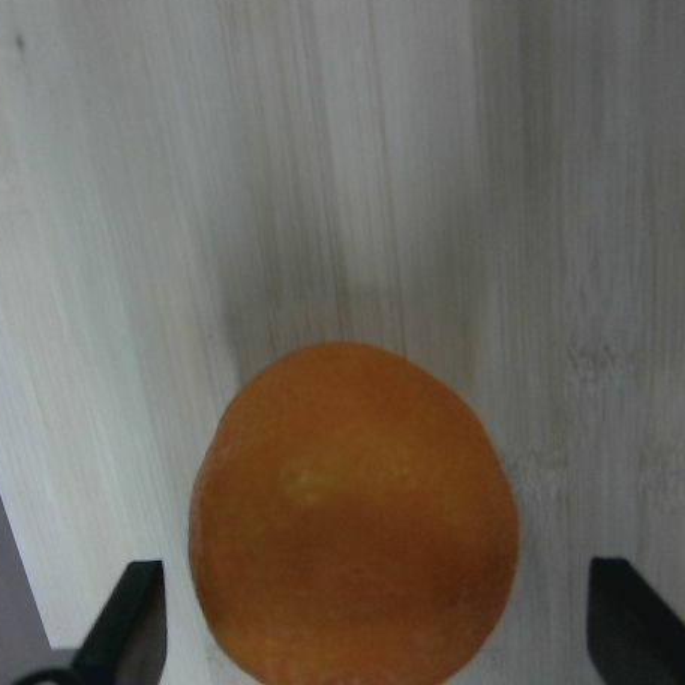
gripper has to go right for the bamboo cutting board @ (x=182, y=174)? nope
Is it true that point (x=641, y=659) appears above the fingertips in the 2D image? nope
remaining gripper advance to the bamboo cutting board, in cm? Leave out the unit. 2.7
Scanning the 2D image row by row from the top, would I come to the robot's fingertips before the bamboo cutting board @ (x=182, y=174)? nope
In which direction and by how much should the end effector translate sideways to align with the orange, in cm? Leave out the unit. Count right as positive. -0.5
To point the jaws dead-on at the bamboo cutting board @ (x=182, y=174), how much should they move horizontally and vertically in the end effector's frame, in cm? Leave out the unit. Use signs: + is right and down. -4.7, -9.4
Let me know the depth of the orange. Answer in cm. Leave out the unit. 12.7
